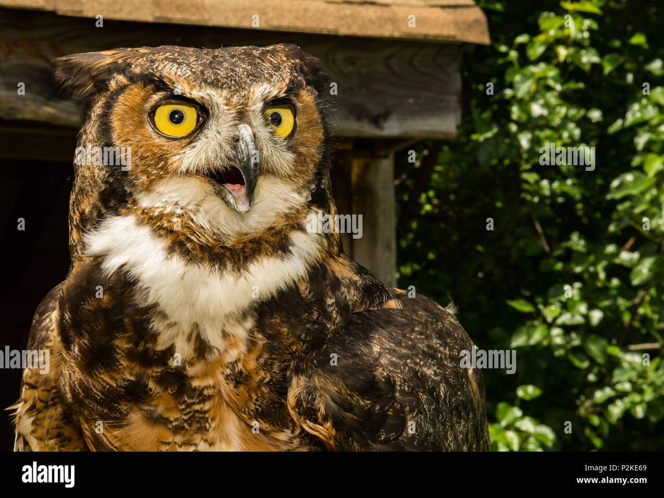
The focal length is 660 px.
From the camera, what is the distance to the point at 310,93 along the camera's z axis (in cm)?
157

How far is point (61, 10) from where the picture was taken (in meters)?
2.11

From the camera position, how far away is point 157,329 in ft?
4.93

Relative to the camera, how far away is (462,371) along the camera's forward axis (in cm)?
203

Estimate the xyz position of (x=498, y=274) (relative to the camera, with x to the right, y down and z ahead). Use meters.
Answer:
(1.12, 0.17, 4.45)

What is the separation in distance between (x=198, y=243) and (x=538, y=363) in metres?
2.70

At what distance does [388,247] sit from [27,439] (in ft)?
5.80

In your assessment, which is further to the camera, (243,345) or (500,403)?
(500,403)

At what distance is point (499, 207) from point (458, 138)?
570mm

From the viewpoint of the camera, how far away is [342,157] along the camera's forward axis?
295 centimetres

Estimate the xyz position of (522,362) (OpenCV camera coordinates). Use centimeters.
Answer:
(107, 63, 371)

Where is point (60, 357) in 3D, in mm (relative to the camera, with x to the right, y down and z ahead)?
(-686, 273, 1675)

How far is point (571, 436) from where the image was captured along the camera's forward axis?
13.3 ft

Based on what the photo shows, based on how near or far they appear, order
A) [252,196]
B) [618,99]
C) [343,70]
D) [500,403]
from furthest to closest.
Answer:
1. [618,99]
2. [500,403]
3. [343,70]
4. [252,196]

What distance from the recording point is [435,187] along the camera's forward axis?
482 cm

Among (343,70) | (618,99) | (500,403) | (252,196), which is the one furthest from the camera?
(618,99)

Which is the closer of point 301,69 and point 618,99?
point 301,69

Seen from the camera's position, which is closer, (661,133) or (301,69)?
(301,69)

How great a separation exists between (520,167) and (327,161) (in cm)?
281

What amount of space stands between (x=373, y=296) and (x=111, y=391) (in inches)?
28.1

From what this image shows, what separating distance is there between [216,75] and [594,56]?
281 centimetres

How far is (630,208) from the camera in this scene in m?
3.46

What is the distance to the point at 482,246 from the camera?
4.53 meters
